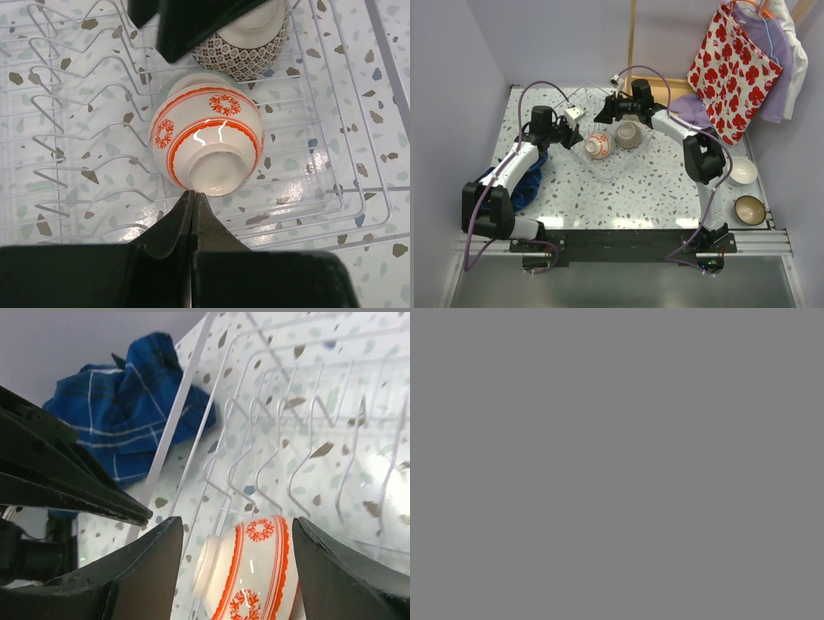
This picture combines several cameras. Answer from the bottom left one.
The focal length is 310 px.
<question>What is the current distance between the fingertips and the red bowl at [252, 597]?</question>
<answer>It's 0.074 meters.</answer>
